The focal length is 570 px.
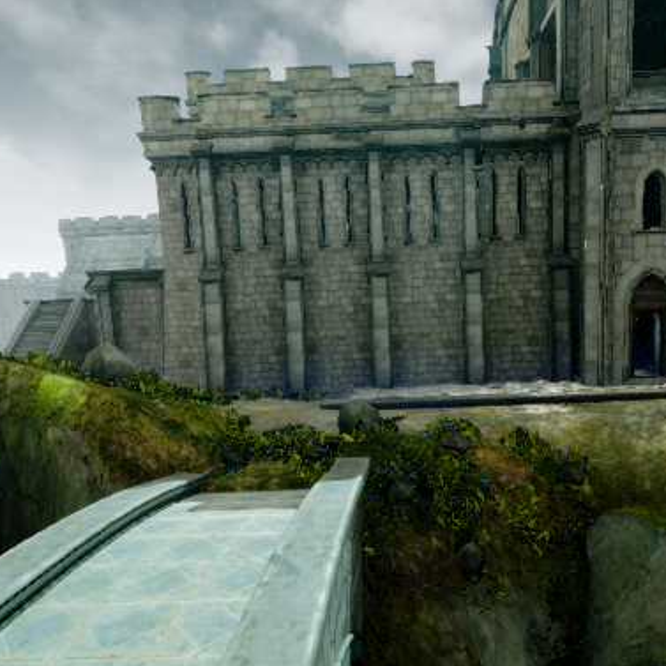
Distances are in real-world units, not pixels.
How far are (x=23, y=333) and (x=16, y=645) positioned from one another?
106 feet

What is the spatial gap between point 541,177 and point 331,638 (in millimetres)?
18862

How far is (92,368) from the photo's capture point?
44.5 ft

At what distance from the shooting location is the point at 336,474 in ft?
33.1

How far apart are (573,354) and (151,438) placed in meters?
15.5

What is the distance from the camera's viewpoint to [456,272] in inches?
836

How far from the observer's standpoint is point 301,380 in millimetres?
21248

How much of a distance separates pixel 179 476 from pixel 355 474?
3.52m

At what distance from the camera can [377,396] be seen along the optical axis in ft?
62.9

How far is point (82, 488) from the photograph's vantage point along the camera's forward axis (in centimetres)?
1090

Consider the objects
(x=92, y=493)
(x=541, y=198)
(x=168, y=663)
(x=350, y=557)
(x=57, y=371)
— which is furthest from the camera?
(x=541, y=198)

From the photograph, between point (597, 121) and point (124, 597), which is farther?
point (597, 121)

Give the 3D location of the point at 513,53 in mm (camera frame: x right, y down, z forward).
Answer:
(9603, -14546, 30430)

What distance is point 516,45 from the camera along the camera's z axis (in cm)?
2951

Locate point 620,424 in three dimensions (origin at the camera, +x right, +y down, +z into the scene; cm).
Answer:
(762, 243, 1403)

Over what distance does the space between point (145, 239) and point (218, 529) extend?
71.3m

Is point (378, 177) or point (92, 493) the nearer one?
point (92, 493)

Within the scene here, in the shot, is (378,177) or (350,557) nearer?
(350,557)

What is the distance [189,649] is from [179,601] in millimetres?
901

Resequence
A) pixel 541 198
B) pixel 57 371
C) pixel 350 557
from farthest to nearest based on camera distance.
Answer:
pixel 541 198 > pixel 57 371 > pixel 350 557

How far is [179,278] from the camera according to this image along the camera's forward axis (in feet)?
74.0

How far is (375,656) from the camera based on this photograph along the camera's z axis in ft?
32.3

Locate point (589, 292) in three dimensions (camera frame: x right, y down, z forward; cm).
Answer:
(865, -135, 1840)
